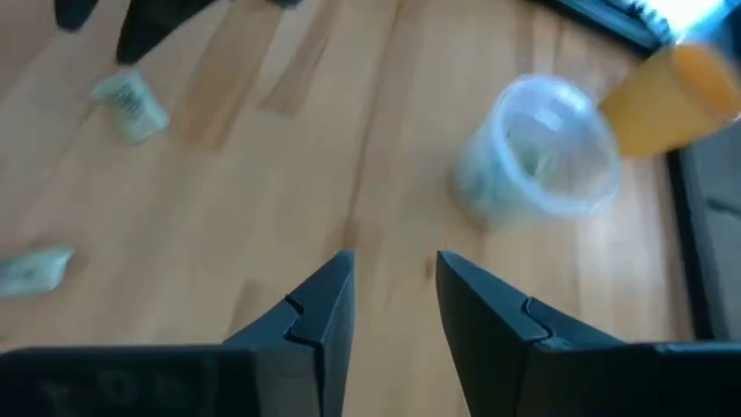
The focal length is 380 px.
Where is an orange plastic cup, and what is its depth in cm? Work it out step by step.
Position in the image: (675, 102)
Edges: (653, 56), (692, 140)
Apparent size = sqrt((692 - 653)^2 + (140 - 56)^2) = 93 px
Physical size ≈ 8.2 cm
Depth = focal length * physical size / apparent size = 380 * 8.2 / 93 = 33.5 cm
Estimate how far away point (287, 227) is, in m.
0.266
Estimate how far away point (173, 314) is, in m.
0.225
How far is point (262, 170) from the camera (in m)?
0.275
